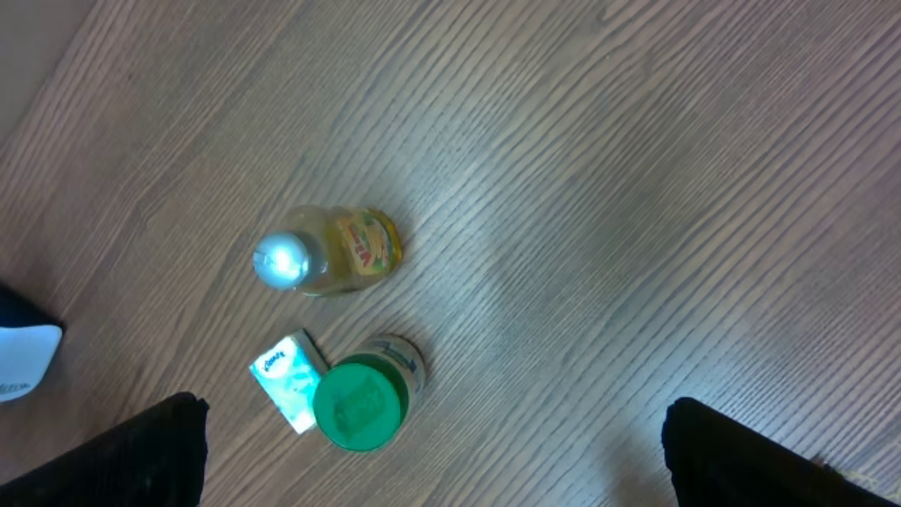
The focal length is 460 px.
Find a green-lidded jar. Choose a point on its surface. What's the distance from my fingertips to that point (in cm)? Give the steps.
Where the fingertips would meet: at (445, 419), depth ≈ 9.5 cm
Green-lidded jar: at (370, 387), depth ≈ 32.1 cm
Ahead = object depth - fingertip depth = 32.1 - 9.5 = 22.6 cm
Right of the fingertips ≈ -5.3 cm
Down from the fingertips ≈ 6.1 cm
Straight-line distance = √(ahead² + right² + down²) = √(22.6² + (-5.3)² + 6.1²) = 24.0 cm
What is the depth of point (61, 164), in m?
0.45
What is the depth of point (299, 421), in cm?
39.5
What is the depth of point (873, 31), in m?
0.33
